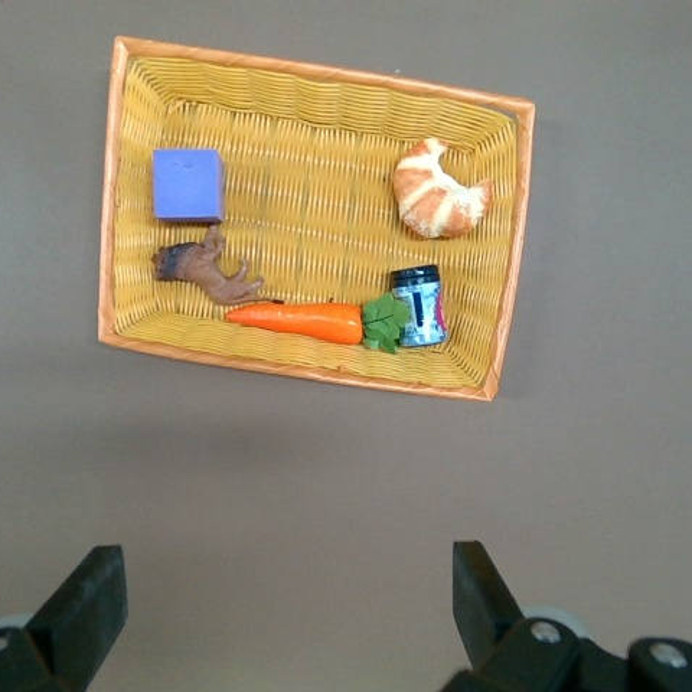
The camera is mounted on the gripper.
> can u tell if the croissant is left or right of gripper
right
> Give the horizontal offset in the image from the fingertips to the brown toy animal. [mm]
128 left
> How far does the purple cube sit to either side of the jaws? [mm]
115 left
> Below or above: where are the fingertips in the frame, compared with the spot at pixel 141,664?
above
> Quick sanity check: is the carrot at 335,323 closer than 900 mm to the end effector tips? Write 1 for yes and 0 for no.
1
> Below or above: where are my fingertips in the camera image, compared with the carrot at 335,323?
below
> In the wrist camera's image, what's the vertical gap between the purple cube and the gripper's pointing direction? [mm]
180 up
